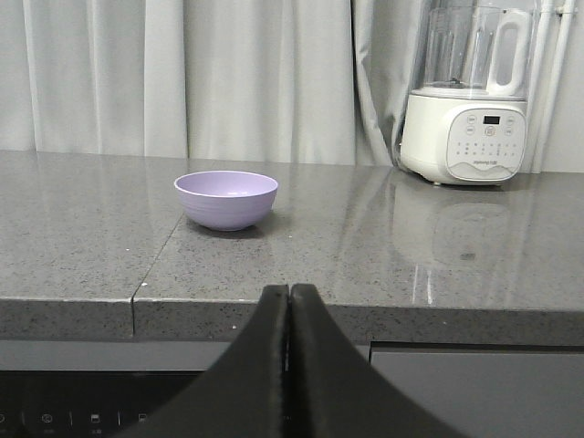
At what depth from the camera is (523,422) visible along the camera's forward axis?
477 mm

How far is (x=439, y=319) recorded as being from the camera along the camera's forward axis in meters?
0.428

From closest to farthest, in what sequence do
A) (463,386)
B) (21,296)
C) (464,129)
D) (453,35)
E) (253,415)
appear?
(253,415) < (21,296) < (463,386) < (464,129) < (453,35)

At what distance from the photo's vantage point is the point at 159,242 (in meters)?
0.537

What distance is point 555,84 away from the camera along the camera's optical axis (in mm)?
998

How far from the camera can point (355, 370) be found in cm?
7.8

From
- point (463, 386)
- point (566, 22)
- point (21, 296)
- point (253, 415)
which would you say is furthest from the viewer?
point (566, 22)

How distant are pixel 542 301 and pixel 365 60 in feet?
2.214

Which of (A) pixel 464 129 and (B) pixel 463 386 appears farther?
(A) pixel 464 129

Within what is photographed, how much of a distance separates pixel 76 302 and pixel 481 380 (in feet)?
1.288

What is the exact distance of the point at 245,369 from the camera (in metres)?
0.078

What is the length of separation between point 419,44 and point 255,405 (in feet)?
3.335

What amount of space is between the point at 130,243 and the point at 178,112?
1.696 ft

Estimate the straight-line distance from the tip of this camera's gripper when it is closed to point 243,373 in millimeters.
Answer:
45

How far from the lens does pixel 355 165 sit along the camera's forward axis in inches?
40.80

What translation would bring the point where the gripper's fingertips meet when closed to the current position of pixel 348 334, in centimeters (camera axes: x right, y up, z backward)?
(5.4, -9.3, -31.1)

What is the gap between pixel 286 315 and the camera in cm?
9.9

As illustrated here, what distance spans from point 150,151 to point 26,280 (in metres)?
0.613

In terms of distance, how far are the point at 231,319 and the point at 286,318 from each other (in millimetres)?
333

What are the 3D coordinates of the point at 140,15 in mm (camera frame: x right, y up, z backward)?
(-312, 393, -951)

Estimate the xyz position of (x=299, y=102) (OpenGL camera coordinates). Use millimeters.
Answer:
(19, 228, -1017)

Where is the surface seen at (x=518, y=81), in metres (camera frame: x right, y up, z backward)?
(0.413, 0.223, -0.833)

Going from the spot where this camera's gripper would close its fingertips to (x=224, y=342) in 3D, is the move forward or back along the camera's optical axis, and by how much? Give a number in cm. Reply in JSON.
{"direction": "forward", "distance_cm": 31.2}

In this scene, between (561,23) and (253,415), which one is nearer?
(253,415)

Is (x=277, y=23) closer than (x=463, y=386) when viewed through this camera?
No

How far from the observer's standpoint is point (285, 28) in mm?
979

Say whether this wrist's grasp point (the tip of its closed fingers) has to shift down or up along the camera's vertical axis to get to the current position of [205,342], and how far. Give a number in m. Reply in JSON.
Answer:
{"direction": "down", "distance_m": 0.101}
